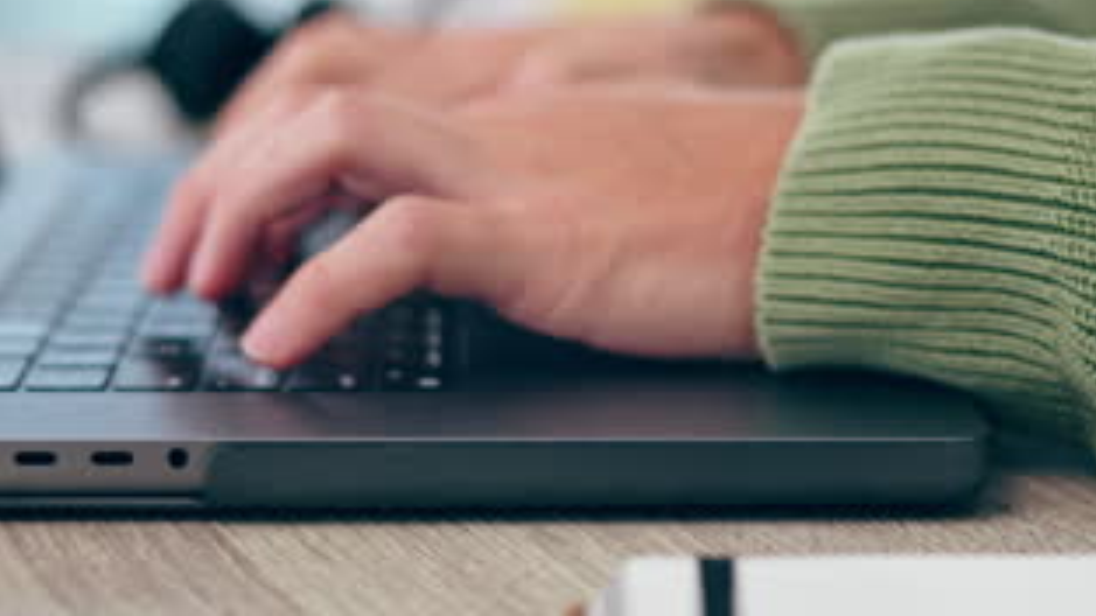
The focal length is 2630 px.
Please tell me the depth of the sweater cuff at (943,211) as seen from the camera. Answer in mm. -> 584 millimeters
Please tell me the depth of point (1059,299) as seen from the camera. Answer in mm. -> 558 millimeters
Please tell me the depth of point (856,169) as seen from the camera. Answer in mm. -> 597 millimeters
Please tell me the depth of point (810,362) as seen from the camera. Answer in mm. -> 596 millimeters
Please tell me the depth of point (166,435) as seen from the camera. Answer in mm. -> 540 millimeters
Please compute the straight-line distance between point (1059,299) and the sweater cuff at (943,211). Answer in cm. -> 3.9 centimeters
